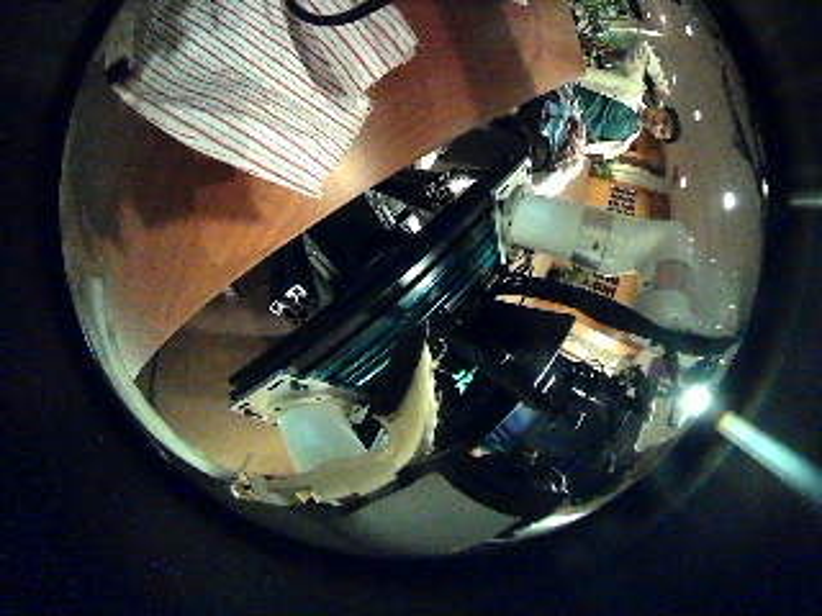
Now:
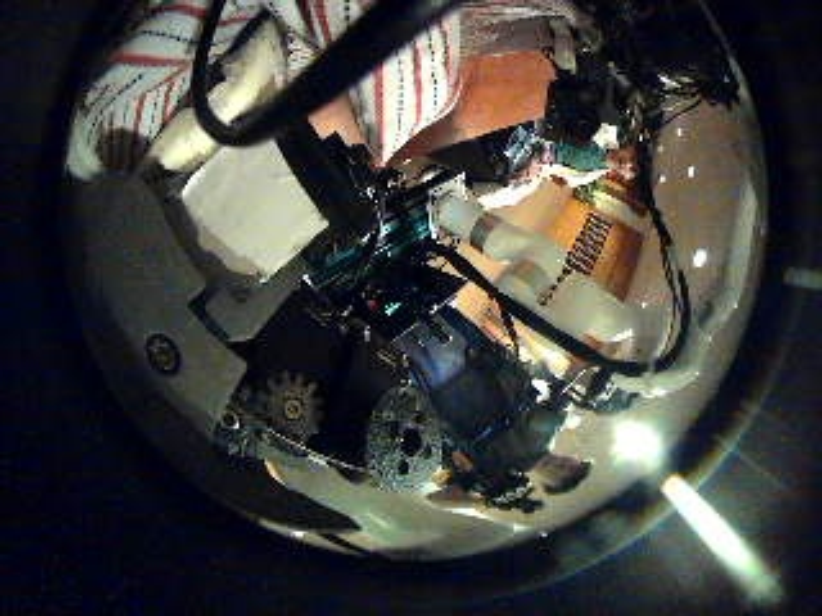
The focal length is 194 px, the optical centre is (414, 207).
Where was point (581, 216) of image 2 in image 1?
[604, 193]
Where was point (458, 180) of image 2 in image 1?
[524, 169]
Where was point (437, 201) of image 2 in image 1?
[507, 206]
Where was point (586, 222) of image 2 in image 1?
[611, 197]
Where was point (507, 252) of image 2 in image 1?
[632, 257]
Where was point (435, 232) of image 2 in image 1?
[506, 254]
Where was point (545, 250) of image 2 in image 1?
[678, 239]
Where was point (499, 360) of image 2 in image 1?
[589, 382]
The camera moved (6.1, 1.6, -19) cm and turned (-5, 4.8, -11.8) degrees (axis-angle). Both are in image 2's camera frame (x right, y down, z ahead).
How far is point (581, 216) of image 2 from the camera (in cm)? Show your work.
In image 1: (604, 193)
Lens distortion: too large to triangulate
Depth ≈ 451.9 cm
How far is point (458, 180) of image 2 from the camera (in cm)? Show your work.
In image 1: (524, 169)
Lens distortion: too large to triangulate
Depth ≈ 50.9 cm
